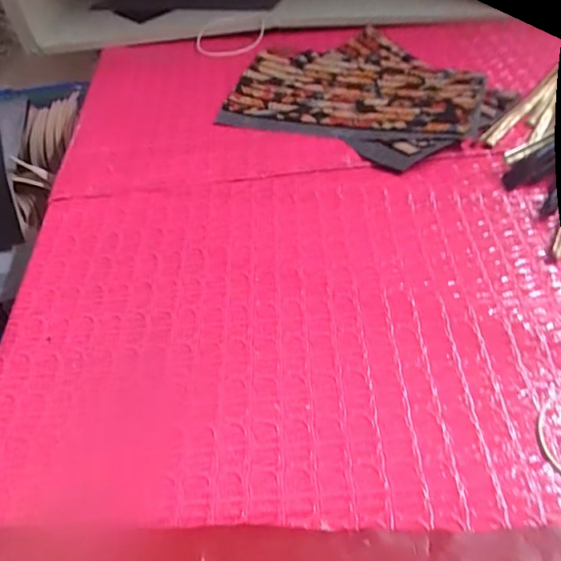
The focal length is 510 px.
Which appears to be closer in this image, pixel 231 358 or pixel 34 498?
pixel 34 498

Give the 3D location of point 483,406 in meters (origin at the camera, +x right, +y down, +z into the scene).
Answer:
(0.104, 0.065, 0.260)

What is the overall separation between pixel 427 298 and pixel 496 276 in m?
0.048

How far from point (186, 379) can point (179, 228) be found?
0.422 ft

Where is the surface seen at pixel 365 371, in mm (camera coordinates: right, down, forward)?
(47, 50, 279)

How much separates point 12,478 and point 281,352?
15.3cm

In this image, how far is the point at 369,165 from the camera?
0.393m

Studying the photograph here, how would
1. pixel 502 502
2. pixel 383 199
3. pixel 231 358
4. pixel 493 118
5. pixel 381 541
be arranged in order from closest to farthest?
pixel 381 541
pixel 502 502
pixel 231 358
pixel 383 199
pixel 493 118

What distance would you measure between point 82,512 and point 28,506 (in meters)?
0.028

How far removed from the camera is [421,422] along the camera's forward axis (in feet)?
0.845

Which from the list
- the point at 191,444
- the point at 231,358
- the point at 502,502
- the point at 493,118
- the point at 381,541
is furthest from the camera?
the point at 493,118

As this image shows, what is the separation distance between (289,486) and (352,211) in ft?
0.649

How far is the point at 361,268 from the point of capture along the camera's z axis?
0.327 meters

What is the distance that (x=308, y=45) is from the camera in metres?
0.509

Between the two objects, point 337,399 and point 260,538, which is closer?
point 260,538

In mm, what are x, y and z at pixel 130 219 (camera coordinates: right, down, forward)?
(-115, -46, 388)

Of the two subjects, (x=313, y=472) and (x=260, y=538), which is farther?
(x=313, y=472)

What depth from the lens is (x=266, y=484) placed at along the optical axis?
0.791 feet

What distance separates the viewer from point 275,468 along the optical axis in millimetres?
247

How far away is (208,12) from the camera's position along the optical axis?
0.580 meters

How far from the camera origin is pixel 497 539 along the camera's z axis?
20.2 centimetres

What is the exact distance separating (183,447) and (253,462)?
3.8cm

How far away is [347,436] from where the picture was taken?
0.836 feet
